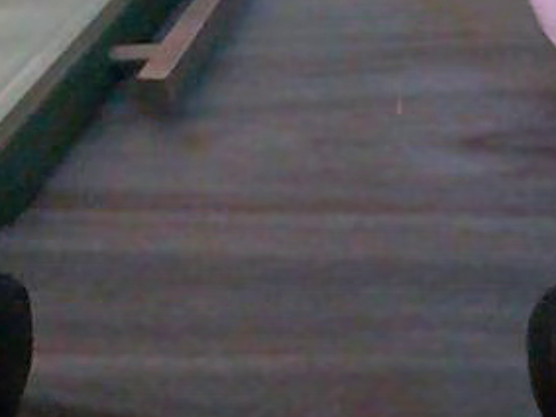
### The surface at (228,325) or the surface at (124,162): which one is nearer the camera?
the surface at (228,325)

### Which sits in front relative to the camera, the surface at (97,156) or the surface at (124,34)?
the surface at (97,156)

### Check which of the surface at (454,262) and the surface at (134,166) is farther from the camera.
the surface at (134,166)

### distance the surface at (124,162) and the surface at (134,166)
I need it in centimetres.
0.4 cm

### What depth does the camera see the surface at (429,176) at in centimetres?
23.3 cm

